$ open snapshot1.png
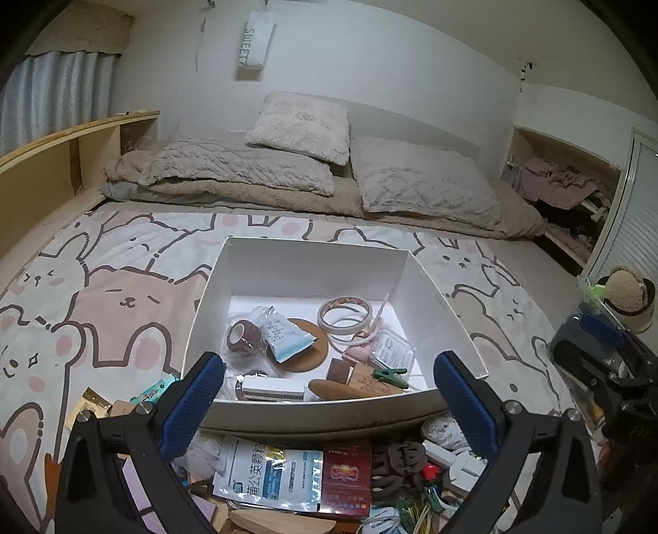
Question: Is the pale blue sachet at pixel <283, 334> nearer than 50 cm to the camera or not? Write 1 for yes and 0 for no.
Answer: 1

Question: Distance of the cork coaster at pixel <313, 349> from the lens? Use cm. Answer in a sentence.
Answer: The range from the camera to the cork coaster at pixel <313, 349> is 35.9 cm.

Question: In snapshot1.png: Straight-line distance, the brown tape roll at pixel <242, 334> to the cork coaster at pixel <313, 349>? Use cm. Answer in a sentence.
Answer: The real-world distance between the brown tape roll at pixel <242, 334> and the cork coaster at pixel <313, 349> is approximately 10.7 cm.

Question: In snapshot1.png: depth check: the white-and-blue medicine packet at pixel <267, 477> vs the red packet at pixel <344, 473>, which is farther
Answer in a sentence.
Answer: From the camera's viewpoint, the farther of the white-and-blue medicine packet at pixel <267, 477> and the red packet at pixel <344, 473> is the red packet.

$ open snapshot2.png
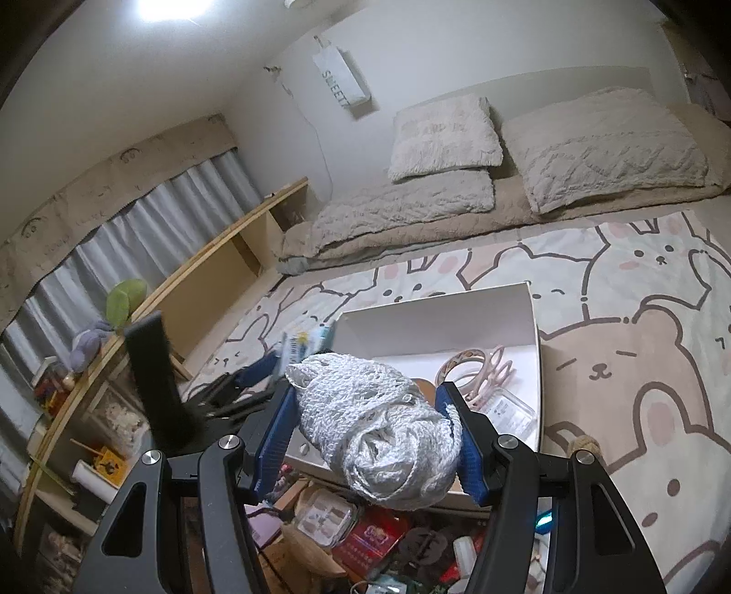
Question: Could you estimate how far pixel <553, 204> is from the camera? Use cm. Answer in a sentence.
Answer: Pixel <553, 204> lies at roughly 57.8 cm from the camera.

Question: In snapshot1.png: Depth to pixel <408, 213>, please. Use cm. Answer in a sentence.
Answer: From the lens, pixel <408, 213> is about 85.7 cm away.

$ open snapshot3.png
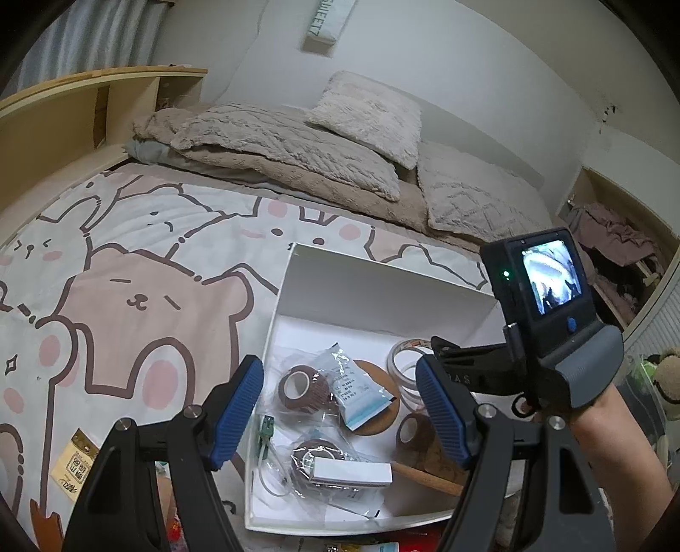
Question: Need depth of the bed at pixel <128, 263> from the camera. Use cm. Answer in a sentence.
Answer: The camera sees the bed at pixel <128, 263> at a depth of 31.6 cm.

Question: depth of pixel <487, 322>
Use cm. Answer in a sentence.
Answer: The range from the camera to pixel <487, 322> is 35.5 cm.

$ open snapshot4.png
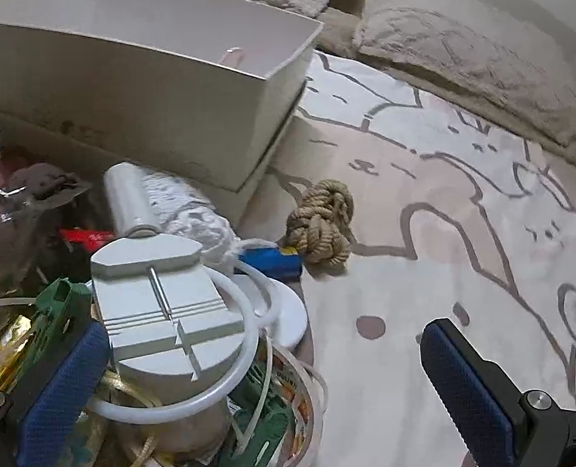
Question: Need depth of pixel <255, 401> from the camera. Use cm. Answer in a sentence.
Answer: Relative to the camera, pixel <255, 401> sits at a depth of 13.8 cm.

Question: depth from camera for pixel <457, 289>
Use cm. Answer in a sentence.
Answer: Along the camera's viewing axis, pixel <457, 289> is 27.8 cm out.

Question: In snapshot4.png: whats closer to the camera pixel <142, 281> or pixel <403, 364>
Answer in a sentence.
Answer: Of the two, pixel <142, 281> and pixel <403, 364>, the one nearest the camera is pixel <142, 281>.

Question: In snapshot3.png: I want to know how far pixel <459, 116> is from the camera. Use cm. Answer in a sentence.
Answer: The z-distance from the camera to pixel <459, 116> is 85.9 cm.

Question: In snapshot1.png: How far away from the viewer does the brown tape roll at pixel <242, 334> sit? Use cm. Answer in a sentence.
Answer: Judging by eye, the brown tape roll at pixel <242, 334> is 30.8 cm from the camera.

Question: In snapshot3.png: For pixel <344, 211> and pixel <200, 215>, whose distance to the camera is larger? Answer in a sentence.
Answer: Measured from the camera, the farther of pixel <344, 211> and pixel <200, 215> is pixel <344, 211>.

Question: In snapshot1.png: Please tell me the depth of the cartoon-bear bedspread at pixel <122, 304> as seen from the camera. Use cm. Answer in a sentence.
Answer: Relative to the camera, the cartoon-bear bedspread at pixel <122, 304> sits at a depth of 35.2 cm.

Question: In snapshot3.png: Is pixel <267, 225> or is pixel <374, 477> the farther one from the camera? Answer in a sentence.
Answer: Of pixel <267, 225> and pixel <374, 477>, the camera is farther from pixel <267, 225>.

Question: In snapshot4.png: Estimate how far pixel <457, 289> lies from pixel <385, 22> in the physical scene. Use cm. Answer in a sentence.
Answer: The segment joining pixel <385, 22> and pixel <457, 289> has a length of 71.8 cm.

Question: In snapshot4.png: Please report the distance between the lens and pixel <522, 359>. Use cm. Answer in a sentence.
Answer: Pixel <522, 359> is at a depth of 23.4 cm.

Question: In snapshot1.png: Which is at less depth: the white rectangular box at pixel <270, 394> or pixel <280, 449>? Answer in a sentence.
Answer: From the camera's viewpoint, the closer of the white rectangular box at pixel <270, 394> and pixel <280, 449> is pixel <280, 449>.

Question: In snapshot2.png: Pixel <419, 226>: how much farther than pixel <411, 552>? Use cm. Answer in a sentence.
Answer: How much farther pixel <419, 226> is than pixel <411, 552> from the camera: 60.2 cm.

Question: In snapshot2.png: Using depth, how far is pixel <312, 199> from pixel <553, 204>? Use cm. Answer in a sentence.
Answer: Taking depth into account, pixel <312, 199> and pixel <553, 204> are 115.3 cm apart.

